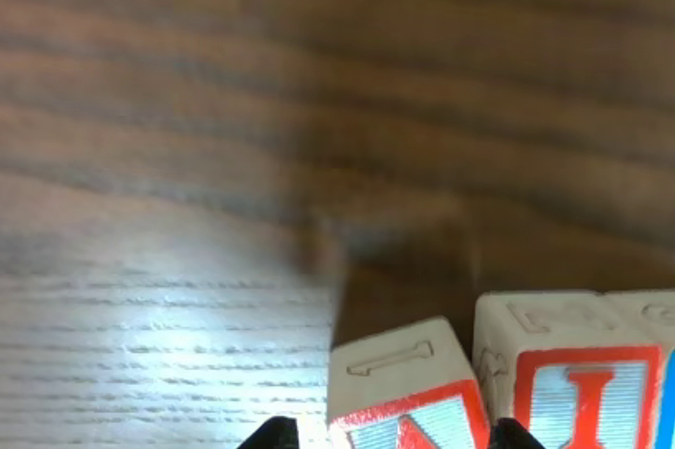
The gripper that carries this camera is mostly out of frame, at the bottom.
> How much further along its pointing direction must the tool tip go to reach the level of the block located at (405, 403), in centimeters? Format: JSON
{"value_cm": 0.7}
